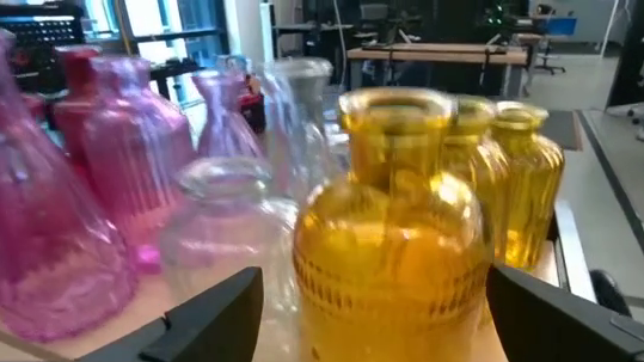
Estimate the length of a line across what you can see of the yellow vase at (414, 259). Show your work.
Real size ≈ 5.5 cm
Edge pixels: (294, 259), (490, 259)
Apparent size = 490 − 294 = 196 px
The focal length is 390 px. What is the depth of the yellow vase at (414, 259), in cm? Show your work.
Depth = focal length × real size / apparent size = 390 × 5.5 / 196 = 10.9 cm
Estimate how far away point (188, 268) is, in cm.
14.1
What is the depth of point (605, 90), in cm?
475.8
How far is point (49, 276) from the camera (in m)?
0.192
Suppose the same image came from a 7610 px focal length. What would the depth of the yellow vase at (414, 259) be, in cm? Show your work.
Depth = focal length × real size / apparent size = 7610 × 5.5 / 196 = 213.5 cm
